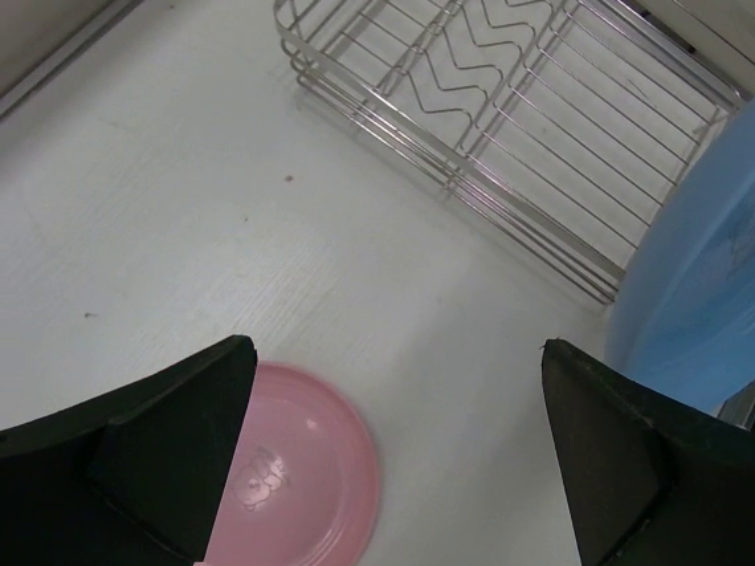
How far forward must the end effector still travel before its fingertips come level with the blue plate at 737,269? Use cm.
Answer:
Around 7.3 cm to go.
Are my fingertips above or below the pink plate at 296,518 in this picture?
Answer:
In the picture, the fingertips are above the pink plate at 296,518.
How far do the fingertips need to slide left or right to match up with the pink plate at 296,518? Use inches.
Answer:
Should be 3.6 in left.
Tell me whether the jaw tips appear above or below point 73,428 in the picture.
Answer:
In the picture, the jaw tips are above point 73,428.
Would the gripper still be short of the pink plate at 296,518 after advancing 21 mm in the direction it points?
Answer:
Yes.
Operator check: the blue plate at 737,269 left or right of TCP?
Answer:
Right, that's it.
